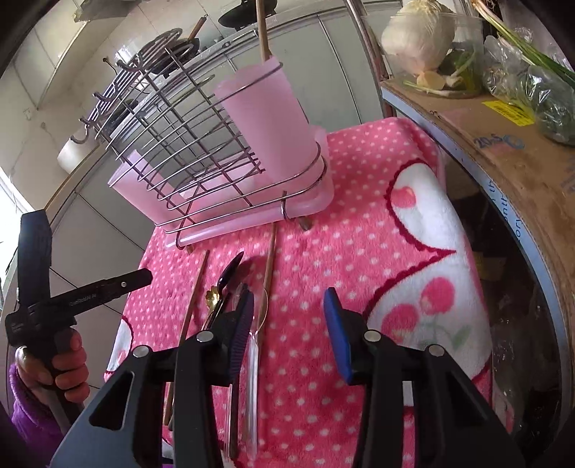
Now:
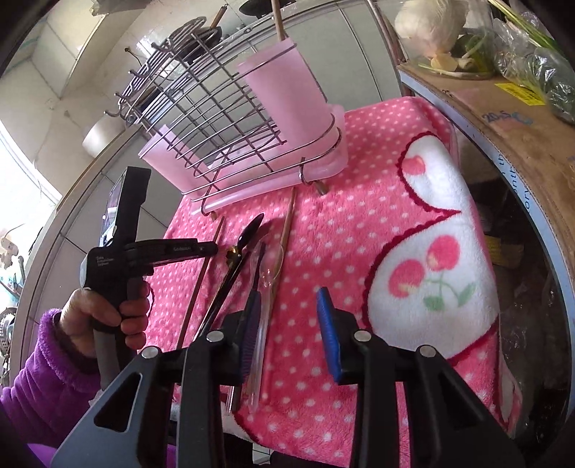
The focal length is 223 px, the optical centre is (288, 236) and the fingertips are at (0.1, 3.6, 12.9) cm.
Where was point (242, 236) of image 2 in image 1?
[222, 277]
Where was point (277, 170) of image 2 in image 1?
[258, 205]
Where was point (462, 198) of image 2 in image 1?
[457, 236]
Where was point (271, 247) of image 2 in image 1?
[254, 290]
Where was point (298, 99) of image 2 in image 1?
[281, 128]
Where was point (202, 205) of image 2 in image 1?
[177, 238]
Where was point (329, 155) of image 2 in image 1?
[313, 189]
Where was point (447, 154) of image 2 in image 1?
[438, 184]
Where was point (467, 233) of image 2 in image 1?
[462, 275]
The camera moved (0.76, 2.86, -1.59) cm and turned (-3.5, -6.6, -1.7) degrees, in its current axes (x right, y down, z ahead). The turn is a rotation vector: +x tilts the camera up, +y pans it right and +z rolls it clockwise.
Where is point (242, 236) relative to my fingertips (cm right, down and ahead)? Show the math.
Match in image 1: (222, 277)
Lens distortion: small
Corrected for the turn = (222, 277) rotated by (3.5, 6.6, 1.7) degrees = (249, 261)
Disparity in y = 261 - 236 = 25 px
Pixels from centre = 261 - 236 = 25 px
Depth = (focal length * move down - pixels from centre * move ahead) / disparity = (223 * 2.86 - 25 * (-1.59)) / 25 = (637.78 - (-39.75)) / 25 = 677.53 / 25 = 27.1 cm
Right of the camera = (x - centre x) * depth / focal length = (242 - 288) * 27.1 / 223 = -5.6 cm
Down from the camera = (y - centre y) * depth / focal length = (236 - 236) * 27.1 / 223 = 0.0 cm
From the fingertips = (right, down, depth) - fingertips = (-5.6, 0.0, 27.1) - (0.1, 3.6, 12.9) = (-5.7, -3.6, 14.2) cm
Is that point where the fingertips would close? no
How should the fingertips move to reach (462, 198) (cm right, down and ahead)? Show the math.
Match in image 1: (457, 236)
Lens distortion: too large to triangulate
Estimated depth: about 14.7 cm
Right of the camera: about 15.2 cm
Down from the camera: about -3.3 cm
From the fingertips = (right, down, depth) - fingertips = (15.2, -3.3, 14.7) - (0.1, 3.6, 12.9) = (15.1, -6.9, 1.8) cm
Is that point where the fingertips would close? no
